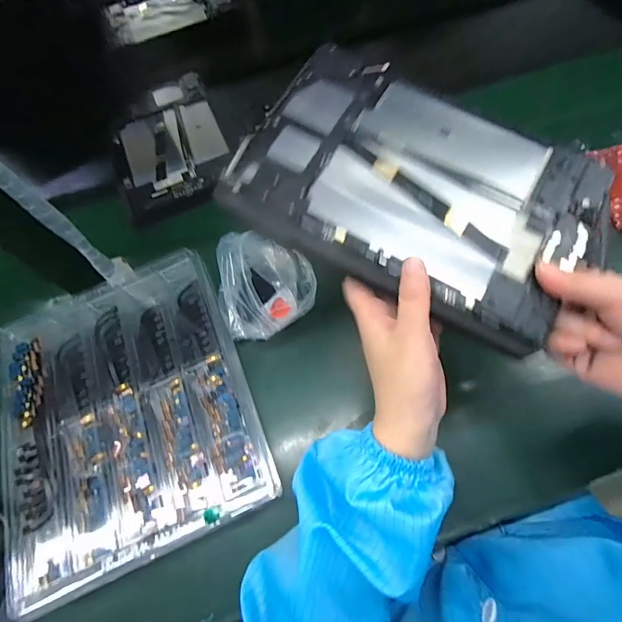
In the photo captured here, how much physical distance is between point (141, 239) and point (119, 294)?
3.47 inches

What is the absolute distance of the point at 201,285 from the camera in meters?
0.421

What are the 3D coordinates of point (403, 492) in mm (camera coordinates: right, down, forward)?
(57, 110, 229)

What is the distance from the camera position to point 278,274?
405 millimetres

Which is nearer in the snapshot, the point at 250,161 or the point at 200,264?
the point at 250,161

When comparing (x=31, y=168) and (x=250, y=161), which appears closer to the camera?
(x=250, y=161)

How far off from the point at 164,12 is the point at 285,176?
0.638m

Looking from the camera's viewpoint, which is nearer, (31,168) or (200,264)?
(200,264)

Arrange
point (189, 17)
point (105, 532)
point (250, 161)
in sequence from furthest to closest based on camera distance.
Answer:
point (189, 17), point (105, 532), point (250, 161)

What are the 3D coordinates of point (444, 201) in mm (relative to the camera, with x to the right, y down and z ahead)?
(94, -77, 257)

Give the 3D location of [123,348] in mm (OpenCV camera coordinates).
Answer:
(-192, 38, 398)

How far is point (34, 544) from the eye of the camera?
1.077 feet

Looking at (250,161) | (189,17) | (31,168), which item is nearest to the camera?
(250,161)

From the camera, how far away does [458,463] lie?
39.3 centimetres

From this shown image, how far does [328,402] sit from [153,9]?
74.9 cm

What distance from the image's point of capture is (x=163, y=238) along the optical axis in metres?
0.471

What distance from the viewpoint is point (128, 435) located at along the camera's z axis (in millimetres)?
358

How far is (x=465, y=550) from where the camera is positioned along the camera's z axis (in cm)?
36.2

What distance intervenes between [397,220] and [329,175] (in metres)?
0.059

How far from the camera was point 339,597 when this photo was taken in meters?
0.235

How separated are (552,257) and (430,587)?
1.008 feet

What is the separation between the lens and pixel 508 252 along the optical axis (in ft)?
0.802

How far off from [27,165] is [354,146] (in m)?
0.775
